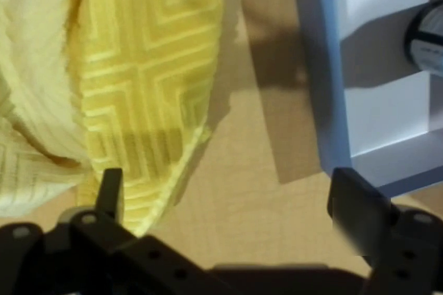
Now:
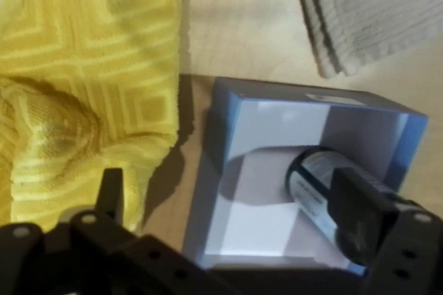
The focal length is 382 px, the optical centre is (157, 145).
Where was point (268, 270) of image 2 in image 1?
on the gripper
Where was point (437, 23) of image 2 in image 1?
out of view
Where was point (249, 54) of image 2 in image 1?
out of view
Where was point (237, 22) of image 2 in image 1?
out of view
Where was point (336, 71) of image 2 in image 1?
out of view
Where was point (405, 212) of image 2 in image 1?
on the gripper
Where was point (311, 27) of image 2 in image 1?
out of view
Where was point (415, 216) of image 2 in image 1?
on the gripper
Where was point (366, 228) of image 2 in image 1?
on the gripper
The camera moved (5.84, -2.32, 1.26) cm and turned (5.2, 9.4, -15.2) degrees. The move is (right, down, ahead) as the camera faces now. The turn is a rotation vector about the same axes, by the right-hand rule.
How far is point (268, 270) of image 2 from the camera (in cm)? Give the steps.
Same point in image 1: it moves with the camera, so can't triangulate
Depth ≈ 9.6 cm
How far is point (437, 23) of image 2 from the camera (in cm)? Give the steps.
Same point in image 1: out of view, so can't triangulate
Depth ≈ 26.3 cm
